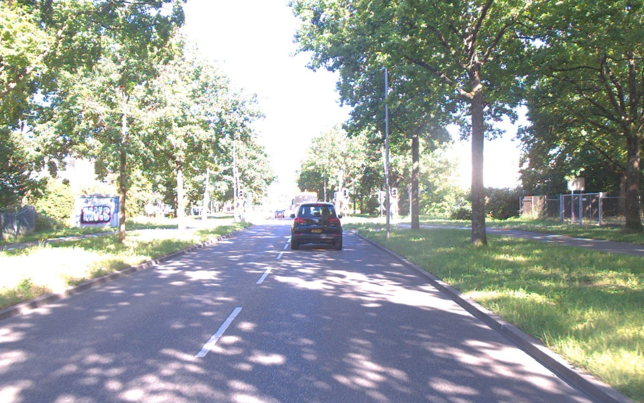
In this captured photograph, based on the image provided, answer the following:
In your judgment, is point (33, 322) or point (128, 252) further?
point (128, 252)

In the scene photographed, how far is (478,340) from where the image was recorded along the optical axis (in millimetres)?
7303

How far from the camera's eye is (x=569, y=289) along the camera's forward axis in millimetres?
10188

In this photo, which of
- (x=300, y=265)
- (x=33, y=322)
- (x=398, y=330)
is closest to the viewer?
(x=398, y=330)

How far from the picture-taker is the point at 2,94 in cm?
1388

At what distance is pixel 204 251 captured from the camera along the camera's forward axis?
23470mm

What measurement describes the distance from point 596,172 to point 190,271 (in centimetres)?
3762

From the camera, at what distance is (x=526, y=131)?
30.9 meters

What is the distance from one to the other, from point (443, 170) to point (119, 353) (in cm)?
6524

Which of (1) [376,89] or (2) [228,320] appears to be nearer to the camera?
(2) [228,320]

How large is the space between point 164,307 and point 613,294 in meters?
6.87

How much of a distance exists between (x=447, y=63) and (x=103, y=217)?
36.2 m

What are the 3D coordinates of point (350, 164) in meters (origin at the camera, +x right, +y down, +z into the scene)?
(3.28, -4.00, 73.53)

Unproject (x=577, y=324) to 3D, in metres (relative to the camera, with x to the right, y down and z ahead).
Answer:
(2.86, 1.31, 7.08)

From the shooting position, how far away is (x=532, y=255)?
16139mm

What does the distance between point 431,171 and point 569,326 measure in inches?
2535

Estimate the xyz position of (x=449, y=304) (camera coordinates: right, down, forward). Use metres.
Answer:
(2.04, 1.56, 10.15)

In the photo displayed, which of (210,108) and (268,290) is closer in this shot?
(268,290)

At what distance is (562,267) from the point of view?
549 inches

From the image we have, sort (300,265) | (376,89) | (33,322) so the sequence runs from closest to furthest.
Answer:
(33,322) < (300,265) < (376,89)

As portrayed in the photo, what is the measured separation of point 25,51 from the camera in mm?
12223

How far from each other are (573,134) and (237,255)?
20519 mm

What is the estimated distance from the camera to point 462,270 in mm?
13360
